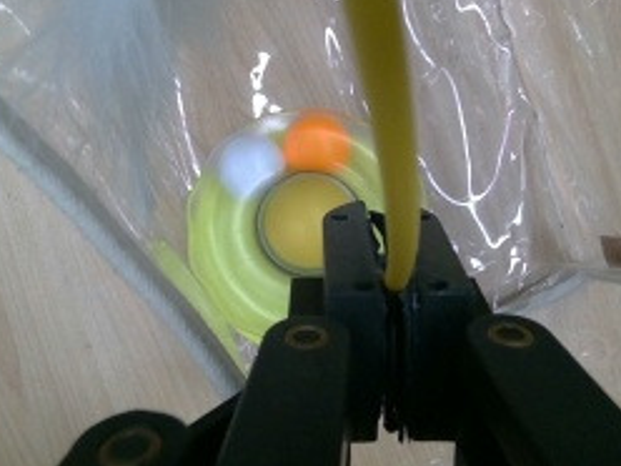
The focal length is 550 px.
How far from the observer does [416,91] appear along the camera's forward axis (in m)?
0.286

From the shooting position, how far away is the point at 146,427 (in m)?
0.060

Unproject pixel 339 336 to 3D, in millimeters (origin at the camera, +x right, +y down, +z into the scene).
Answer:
(4, 14, 73)

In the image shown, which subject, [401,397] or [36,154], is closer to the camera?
[401,397]

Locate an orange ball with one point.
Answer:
[316, 144]

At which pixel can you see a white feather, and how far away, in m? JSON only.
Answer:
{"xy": [121, 8], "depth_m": 0.267}

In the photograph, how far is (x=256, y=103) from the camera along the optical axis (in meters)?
0.278

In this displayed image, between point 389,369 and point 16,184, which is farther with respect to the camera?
point 16,184

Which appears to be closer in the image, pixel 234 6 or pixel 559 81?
pixel 234 6

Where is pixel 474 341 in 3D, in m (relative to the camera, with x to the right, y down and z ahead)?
(0.022, 0.014, 0.071)

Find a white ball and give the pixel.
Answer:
[249,161]

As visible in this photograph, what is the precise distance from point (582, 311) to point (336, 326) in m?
0.282

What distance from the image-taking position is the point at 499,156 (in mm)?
294

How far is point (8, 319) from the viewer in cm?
27.3

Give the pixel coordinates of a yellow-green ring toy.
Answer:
[234,226]

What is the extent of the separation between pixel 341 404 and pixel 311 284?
0.124 ft

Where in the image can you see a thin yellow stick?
[371,71]

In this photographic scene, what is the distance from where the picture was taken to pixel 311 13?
277 millimetres

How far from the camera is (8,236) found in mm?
270

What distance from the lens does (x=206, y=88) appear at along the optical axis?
275 mm

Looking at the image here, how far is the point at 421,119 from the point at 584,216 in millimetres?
111

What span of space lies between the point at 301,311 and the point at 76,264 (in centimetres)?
21.6
